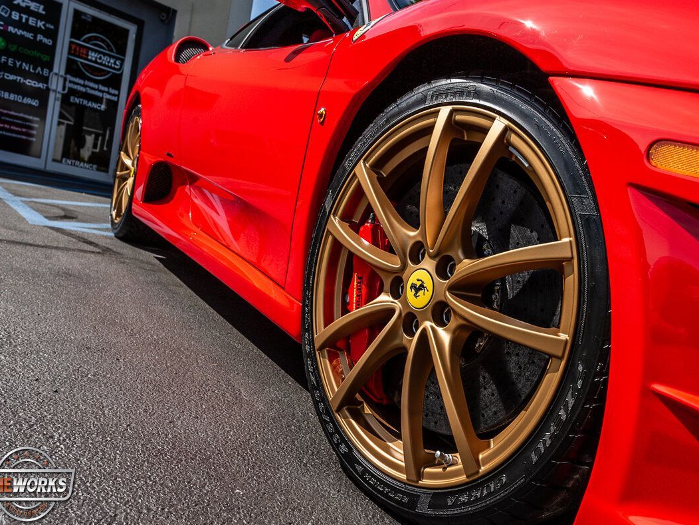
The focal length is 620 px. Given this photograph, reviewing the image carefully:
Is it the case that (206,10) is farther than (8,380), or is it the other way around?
(206,10)

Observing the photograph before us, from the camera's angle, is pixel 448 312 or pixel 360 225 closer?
pixel 448 312

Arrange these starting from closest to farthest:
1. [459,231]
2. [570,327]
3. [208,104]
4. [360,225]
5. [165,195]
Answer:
[570,327], [459,231], [360,225], [208,104], [165,195]

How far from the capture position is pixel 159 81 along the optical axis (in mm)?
3032

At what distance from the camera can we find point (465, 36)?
1271mm

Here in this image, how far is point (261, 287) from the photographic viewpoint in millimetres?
1775

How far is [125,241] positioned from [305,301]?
7.46 ft

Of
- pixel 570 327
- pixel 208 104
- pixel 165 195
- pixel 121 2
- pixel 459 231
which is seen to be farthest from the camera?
pixel 121 2

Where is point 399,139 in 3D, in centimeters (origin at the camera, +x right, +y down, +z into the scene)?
(11, -26, 132)

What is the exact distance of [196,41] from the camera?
3112 mm

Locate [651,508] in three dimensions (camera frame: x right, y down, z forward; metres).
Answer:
(0.42, 0.34, 0.85)

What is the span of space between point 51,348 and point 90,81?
863 cm

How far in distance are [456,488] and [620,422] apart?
0.34 m

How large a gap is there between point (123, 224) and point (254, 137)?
1.80m

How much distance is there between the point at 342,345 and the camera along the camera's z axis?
4.81ft

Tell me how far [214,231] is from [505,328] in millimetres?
1451

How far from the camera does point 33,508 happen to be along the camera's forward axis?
1.05 m

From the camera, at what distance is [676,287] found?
0.83 m

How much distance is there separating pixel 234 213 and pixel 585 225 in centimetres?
136

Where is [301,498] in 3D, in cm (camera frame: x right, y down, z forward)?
(-10, 47, 125)

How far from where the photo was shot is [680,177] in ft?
2.74

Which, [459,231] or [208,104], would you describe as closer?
[459,231]

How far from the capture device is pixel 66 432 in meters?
1.30
